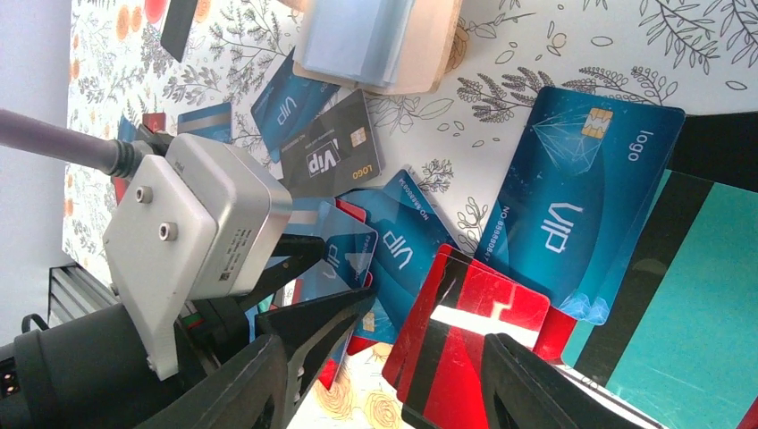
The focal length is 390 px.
Starting at the blue VIP card seen at (595, 145) in the picture, which direction, left or right, leads horizontally to the blue chip card seen at (401, 216)? Left
To keep a tool well away from the blue chip card seen at (401, 216), on which side of the blue VIP card seen at (595, 145) should it wait, left or right in the image? Right
If a horizontal line sweeps down the photo from its top edge, which would it touch first, the blue chip card seen at (401, 216) or the blue VIP card seen at (595, 145)? The blue VIP card
If the photo were read like a map with north at the top, which of the blue VIP card seen at (595, 145) or the blue chip card seen at (401, 216) would be further north? The blue VIP card
